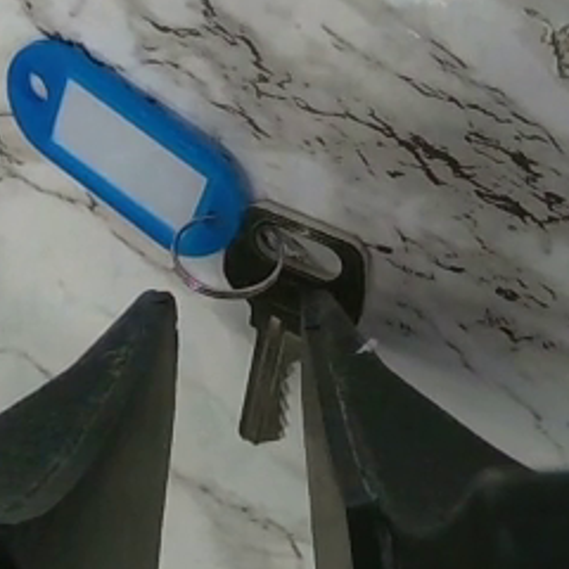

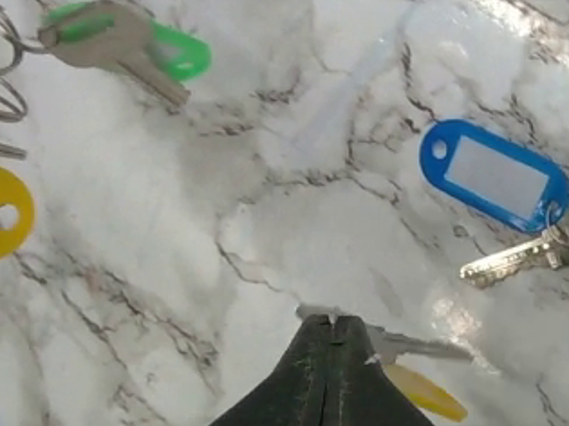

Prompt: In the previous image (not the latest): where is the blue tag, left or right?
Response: left

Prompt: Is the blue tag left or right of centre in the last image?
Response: right

